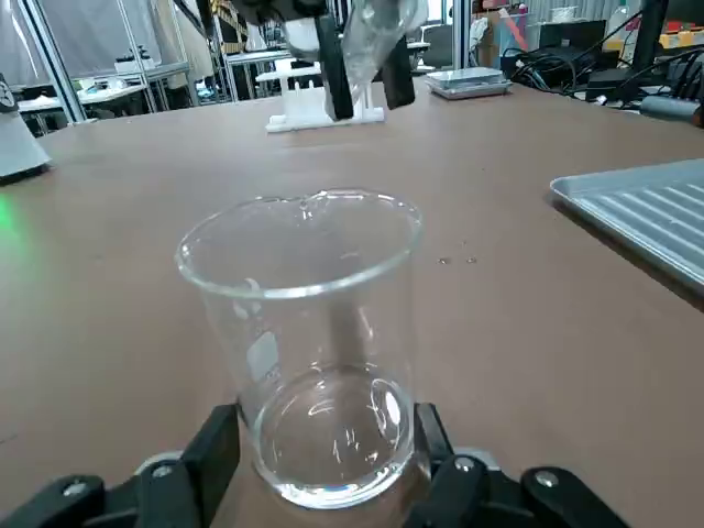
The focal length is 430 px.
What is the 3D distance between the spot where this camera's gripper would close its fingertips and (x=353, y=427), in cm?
2.9

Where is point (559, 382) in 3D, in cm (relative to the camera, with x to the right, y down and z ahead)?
(9.6, 5.4, 19.7)

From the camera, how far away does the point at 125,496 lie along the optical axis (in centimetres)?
10.0

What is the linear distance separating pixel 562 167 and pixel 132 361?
0.444m

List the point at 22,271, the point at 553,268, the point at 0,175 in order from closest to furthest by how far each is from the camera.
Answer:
the point at 553,268 < the point at 22,271 < the point at 0,175

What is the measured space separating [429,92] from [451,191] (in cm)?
67.4

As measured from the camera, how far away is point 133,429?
0.200 m

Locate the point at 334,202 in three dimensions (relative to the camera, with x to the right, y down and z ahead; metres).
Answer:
(-0.007, -0.024, 0.166)

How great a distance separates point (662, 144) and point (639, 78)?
424 mm

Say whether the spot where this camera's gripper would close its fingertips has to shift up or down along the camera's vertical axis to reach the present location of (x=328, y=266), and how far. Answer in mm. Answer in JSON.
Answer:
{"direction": "up", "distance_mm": 54}

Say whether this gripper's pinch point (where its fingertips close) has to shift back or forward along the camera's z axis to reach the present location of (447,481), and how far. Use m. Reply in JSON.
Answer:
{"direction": "back", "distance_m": 0.059}

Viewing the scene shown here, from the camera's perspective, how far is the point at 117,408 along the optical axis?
21.2 centimetres

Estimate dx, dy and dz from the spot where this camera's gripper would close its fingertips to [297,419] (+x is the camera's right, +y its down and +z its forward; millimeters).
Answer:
(-15, 11, 27)

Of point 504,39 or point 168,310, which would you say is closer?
point 168,310

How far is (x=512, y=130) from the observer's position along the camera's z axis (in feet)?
2.064

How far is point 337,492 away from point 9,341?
25.0 centimetres

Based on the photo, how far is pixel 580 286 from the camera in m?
0.262

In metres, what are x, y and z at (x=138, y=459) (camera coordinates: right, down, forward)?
(-0.094, 0.084, 0.184)

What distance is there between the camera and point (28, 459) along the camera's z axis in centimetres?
19.0

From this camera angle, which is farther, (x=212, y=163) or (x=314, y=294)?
(x=212, y=163)

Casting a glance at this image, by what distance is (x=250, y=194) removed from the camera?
492mm

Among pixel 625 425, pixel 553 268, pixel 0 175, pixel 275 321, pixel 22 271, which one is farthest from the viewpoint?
pixel 0 175

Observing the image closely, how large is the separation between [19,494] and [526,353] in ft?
0.771

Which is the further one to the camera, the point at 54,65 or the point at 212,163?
the point at 54,65

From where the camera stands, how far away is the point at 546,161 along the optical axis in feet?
1.584

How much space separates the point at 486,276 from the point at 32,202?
0.591 meters

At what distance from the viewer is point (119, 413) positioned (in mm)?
210
